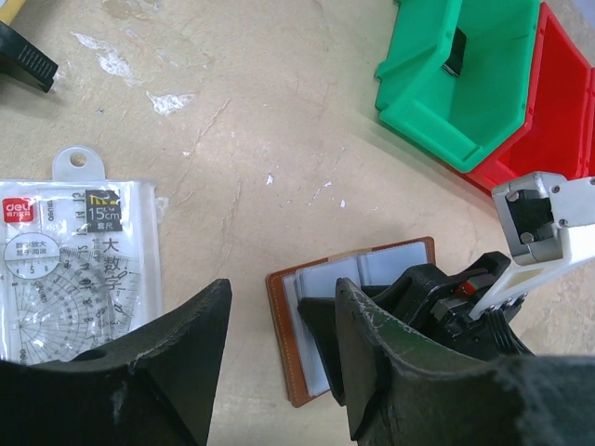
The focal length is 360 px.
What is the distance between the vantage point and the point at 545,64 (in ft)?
1.336

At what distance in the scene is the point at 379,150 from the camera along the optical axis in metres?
0.337

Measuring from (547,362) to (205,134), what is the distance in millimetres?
247

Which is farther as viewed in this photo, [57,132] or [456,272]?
[456,272]

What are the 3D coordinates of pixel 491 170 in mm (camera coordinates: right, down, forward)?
(190, -56, 361)

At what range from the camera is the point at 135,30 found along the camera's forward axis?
9.00 inches

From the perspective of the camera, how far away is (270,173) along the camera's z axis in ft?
0.902

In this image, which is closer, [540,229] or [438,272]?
[540,229]

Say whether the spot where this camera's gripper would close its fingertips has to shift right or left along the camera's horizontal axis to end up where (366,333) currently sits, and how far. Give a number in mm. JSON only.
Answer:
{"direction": "right", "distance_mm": 24}

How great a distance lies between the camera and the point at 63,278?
198 mm

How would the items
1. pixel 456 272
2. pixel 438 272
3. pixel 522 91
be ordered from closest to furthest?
pixel 438 272 → pixel 522 91 → pixel 456 272

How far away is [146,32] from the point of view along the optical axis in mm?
232

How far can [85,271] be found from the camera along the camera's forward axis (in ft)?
0.670

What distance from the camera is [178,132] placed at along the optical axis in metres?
0.240

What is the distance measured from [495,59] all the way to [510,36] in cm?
2.3

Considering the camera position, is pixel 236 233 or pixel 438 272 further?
pixel 236 233

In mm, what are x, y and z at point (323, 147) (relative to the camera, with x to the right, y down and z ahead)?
(17, -66, 303)

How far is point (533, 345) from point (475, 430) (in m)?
0.528

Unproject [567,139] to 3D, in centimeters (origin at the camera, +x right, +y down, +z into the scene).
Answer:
(29.7, -9.7, 40.0)

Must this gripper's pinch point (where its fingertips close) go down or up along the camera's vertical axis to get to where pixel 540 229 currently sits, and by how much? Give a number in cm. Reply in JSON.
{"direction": "up", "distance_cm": 2.4}

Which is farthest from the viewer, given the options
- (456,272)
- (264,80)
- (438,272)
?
(456,272)

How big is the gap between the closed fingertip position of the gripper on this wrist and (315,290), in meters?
0.131

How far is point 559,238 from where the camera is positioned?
153 mm

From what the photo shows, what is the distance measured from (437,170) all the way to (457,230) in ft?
0.232

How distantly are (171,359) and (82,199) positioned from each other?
0.166 meters

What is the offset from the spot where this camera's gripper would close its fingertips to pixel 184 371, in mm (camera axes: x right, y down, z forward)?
(-20, 10, -62)

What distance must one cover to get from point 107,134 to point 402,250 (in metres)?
0.240
